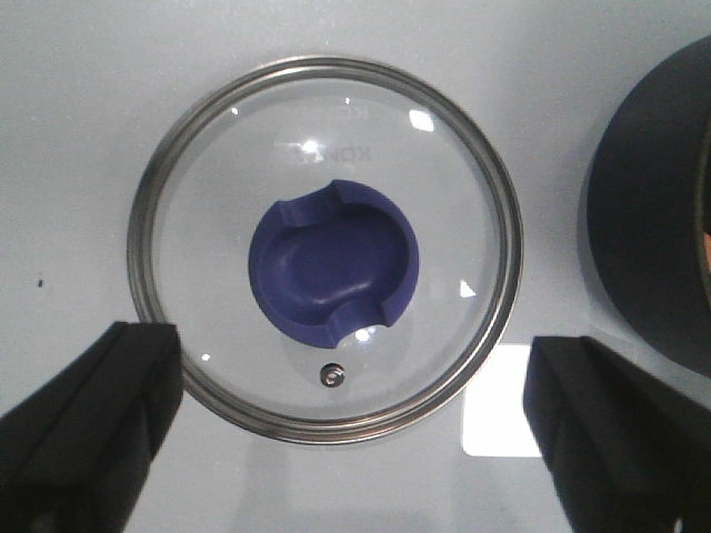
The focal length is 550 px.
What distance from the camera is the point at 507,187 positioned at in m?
0.246

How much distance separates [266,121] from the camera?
0.245 m

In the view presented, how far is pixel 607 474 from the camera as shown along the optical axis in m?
0.075

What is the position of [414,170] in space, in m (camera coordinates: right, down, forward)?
(0.027, -0.034, 0.249)

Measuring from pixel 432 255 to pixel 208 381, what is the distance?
11.6 cm

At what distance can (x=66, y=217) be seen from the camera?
0.795 ft

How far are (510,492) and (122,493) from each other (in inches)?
8.99

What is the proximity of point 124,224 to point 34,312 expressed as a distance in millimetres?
55

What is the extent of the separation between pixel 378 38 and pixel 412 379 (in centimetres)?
15.7

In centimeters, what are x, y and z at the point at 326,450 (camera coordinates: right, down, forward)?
(-1.4, 9.6, 25.7)

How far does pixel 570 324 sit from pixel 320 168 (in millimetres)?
138

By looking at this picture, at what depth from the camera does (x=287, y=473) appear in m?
0.256

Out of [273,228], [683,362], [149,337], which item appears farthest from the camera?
[683,362]

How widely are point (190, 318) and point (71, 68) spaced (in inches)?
4.73

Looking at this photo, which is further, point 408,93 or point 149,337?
point 408,93

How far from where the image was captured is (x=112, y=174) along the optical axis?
24.3 cm

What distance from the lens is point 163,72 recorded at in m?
0.242

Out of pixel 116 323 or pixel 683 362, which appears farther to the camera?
pixel 683 362

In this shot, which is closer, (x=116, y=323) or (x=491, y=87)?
(x=116, y=323)

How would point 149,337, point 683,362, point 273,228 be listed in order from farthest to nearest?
point 683,362 → point 273,228 → point 149,337

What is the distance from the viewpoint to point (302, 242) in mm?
194

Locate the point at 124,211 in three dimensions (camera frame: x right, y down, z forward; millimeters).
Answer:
(-102, -15, 244)

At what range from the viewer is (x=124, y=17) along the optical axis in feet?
0.787
